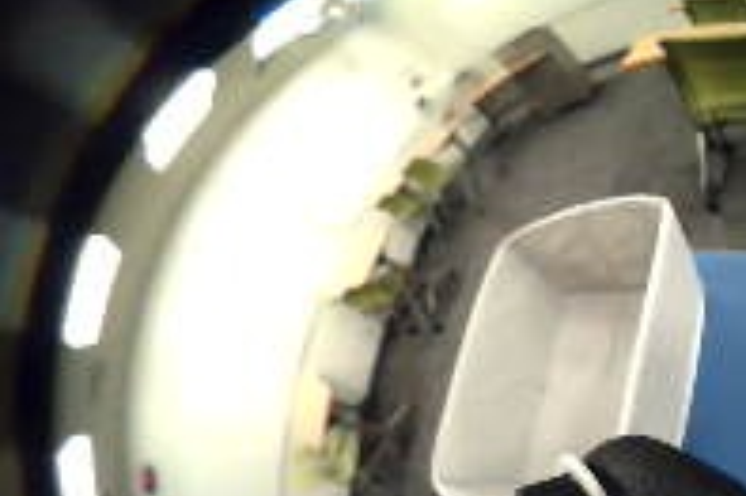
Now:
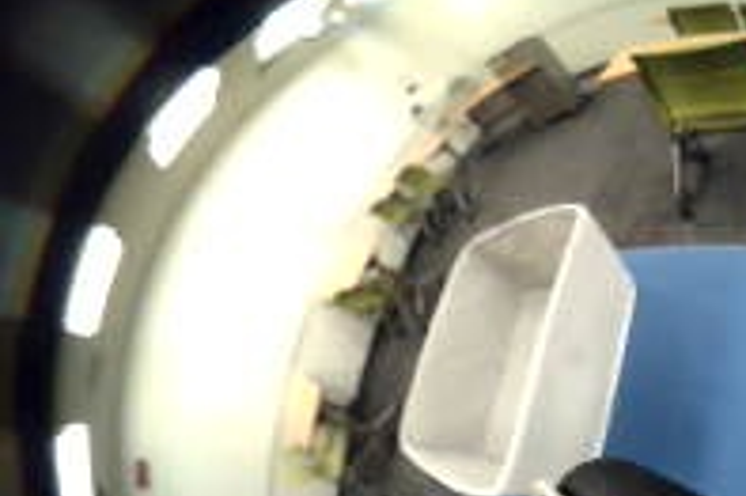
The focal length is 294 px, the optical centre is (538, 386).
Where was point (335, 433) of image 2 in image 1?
[347, 434]
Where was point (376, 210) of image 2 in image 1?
[383, 205]
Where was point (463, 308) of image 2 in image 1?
[502, 315]
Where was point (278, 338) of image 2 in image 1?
[286, 339]
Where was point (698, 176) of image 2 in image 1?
[724, 168]
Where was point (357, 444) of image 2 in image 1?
[370, 445]
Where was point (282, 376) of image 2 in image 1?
[291, 377]
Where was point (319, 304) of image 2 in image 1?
[327, 303]
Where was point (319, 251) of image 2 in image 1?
[326, 248]
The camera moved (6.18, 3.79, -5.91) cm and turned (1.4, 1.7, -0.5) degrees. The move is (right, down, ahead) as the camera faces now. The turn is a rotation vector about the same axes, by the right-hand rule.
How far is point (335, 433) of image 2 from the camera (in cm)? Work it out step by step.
Match in image 1: (347, 434)
Lens distortion: too large to triangulate
Depth by eye ≈ 198.5 cm
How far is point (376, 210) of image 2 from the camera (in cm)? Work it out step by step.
Match in image 1: (383, 205)
Lens distortion: too large to triangulate
Depth by eye ≈ 243.3 cm
